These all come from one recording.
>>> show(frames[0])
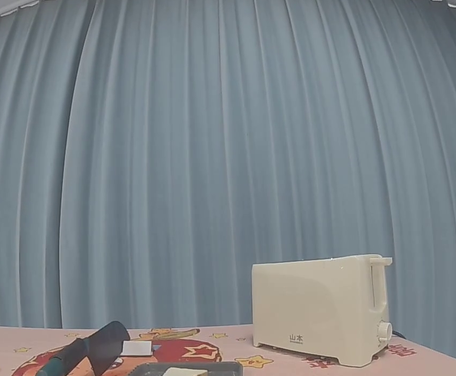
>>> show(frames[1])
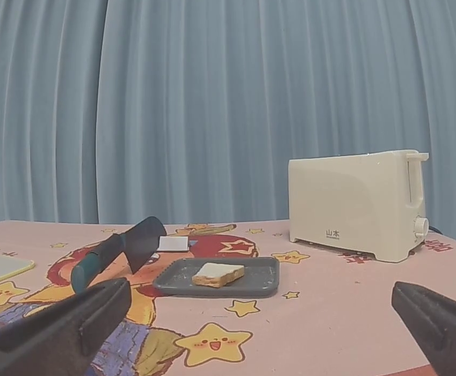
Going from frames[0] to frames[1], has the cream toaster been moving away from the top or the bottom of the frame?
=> The bottom.
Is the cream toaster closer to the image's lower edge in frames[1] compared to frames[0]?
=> No.
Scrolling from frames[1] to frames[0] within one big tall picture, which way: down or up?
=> Up.
